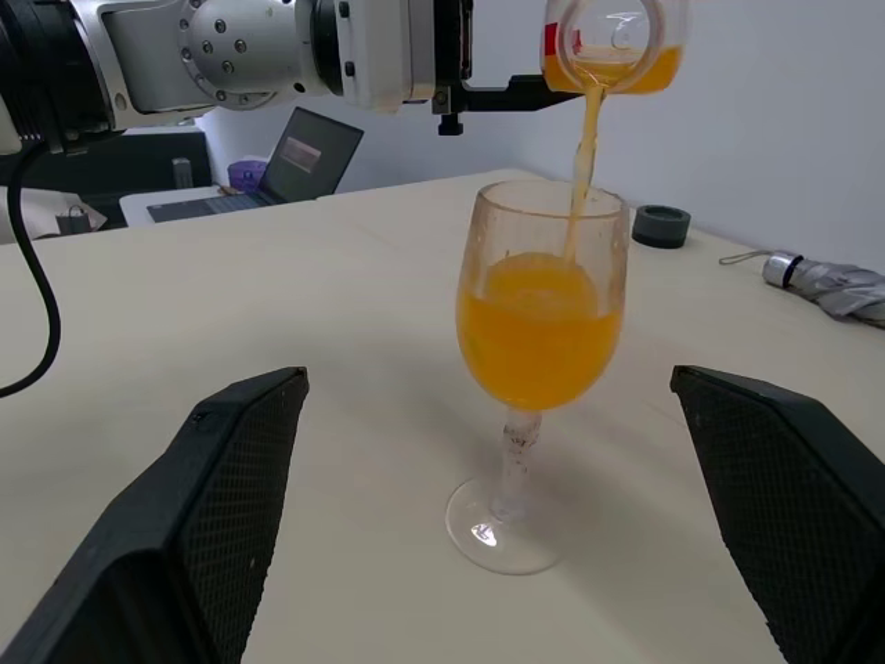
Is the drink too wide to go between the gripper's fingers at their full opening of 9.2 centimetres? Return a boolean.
false
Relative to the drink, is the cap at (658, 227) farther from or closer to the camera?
farther
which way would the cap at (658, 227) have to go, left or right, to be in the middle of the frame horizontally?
left
